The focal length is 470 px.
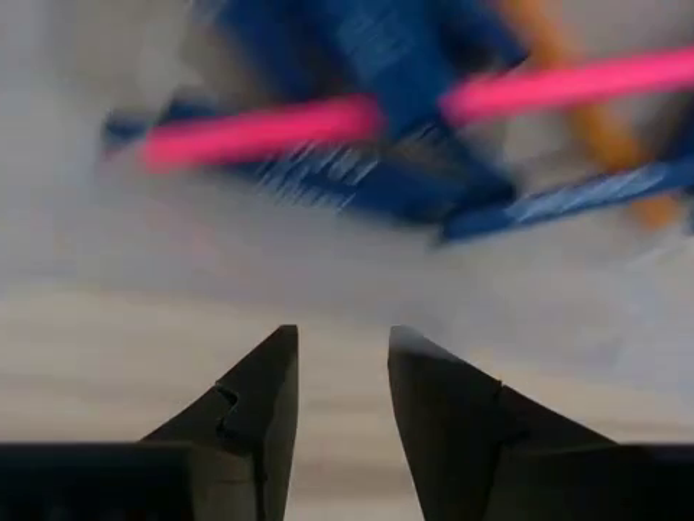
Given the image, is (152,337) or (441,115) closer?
(441,115)

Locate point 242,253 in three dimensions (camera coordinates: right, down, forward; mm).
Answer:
(-31, -2, 135)

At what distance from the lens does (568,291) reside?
0.151 meters

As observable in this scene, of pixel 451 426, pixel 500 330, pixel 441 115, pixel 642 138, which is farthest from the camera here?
pixel 500 330

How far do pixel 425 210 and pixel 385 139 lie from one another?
0.023 meters

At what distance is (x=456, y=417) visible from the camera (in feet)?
0.239

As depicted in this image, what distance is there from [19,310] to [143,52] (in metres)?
0.086

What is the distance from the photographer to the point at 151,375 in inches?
5.79

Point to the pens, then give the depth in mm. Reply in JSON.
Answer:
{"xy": [425, 100], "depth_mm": 107}

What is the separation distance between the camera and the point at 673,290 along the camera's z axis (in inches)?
6.11

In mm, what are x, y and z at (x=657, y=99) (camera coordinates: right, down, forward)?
(81, -42, 130)

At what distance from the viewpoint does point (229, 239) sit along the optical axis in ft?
0.435

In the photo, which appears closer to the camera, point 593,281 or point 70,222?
point 70,222

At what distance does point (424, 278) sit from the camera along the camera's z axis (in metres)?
0.144

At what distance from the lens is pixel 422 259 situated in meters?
0.142

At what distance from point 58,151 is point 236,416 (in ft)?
0.317

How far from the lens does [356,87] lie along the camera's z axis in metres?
0.107
